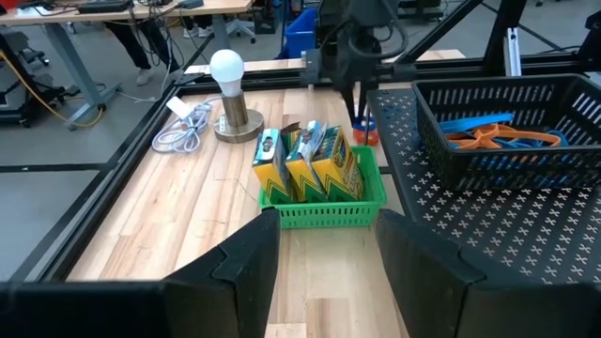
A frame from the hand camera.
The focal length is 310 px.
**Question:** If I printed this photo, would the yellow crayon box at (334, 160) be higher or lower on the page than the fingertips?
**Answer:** Higher.

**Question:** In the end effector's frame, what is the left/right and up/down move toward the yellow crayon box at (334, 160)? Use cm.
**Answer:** 2.7 cm to the right, 5.5 cm down.

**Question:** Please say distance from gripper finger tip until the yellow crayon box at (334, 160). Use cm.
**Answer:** About 25.8 cm.

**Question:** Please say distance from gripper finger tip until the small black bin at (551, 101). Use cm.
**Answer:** About 30.9 cm.

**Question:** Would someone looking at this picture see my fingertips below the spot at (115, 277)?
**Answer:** No.

